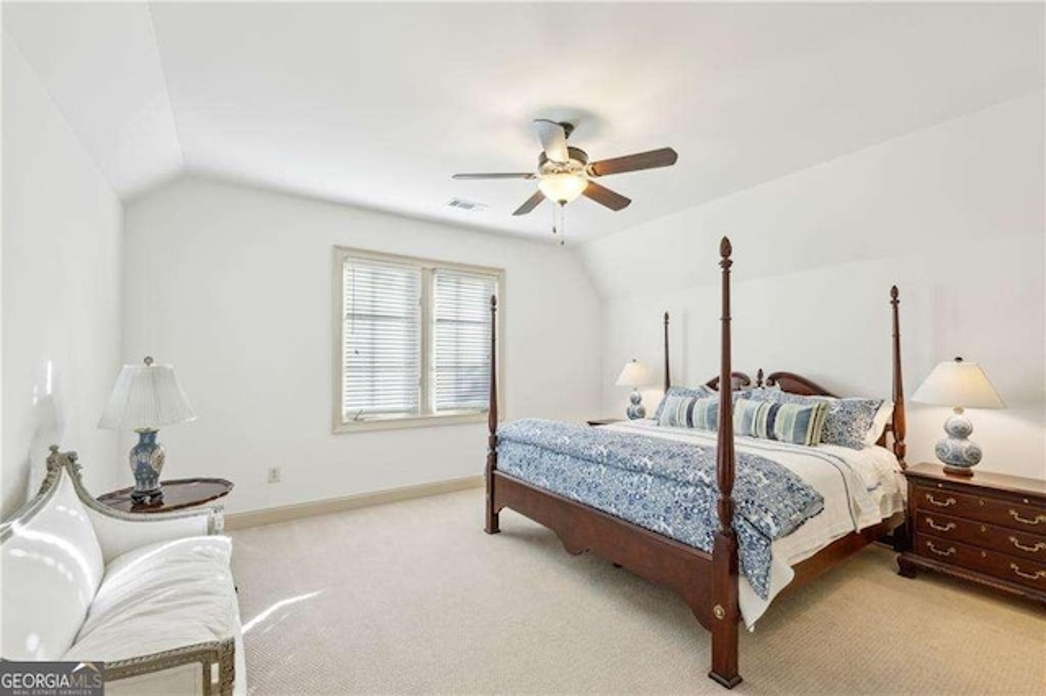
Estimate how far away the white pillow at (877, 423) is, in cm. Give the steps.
Edge pixels: (891, 401), (868, 446)
True size ~ 35.7 cm
Size in pixels = sqrt((891 - 868)**2 + (446 - 401)**2) = 51 px
Focal length ~ 480 px
Depth = focal length * true size / size in pixels = 480 * 35.7 / 51 = 336.0 cm
